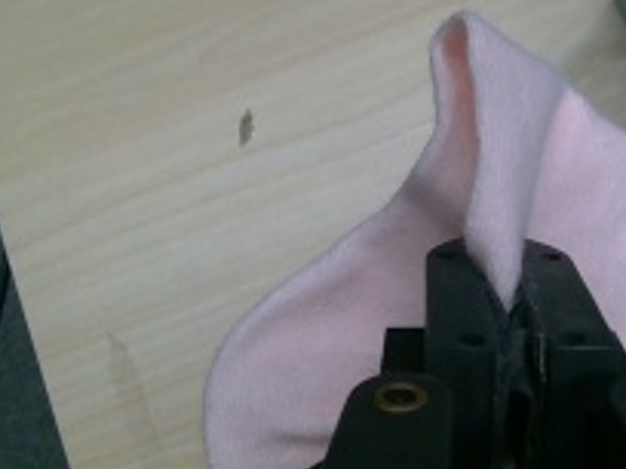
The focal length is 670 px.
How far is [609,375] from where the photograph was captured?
75 mm

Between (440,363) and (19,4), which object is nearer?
(440,363)

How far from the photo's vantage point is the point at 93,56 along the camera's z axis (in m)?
0.33

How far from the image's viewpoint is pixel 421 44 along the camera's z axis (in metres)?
0.30

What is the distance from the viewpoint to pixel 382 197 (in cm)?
28.3

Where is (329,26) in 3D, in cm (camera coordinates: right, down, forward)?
(0.9, -9.4, 30.9)

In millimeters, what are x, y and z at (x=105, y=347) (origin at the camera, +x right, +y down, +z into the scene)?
(-82, 46, 287)

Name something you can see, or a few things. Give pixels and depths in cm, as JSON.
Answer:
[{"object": "table", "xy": [216, 62], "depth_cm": 31.3}, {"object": "small dark fleck", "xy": [243, 127], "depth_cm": 30.3}, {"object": "pink sock", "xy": [615, 219], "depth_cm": 13.5}]

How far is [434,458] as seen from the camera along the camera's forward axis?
0.06 meters

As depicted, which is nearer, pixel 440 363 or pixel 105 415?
pixel 440 363

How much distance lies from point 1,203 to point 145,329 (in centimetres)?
8.6

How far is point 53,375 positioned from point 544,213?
0.728 ft

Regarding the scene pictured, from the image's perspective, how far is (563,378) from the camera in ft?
0.25

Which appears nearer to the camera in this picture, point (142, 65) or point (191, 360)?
point (191, 360)

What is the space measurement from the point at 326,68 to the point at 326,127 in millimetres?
28

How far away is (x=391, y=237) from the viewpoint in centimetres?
13.2

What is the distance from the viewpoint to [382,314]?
0.13 meters

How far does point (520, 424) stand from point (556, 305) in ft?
0.06
